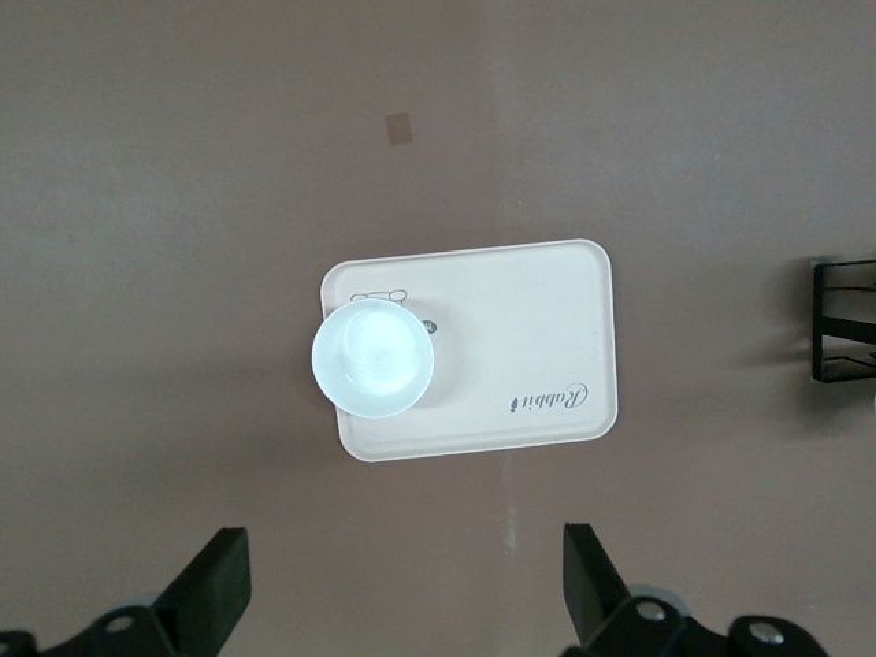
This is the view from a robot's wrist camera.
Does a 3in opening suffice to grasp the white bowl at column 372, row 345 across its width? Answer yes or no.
No

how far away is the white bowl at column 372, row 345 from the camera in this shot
Roughly 22in

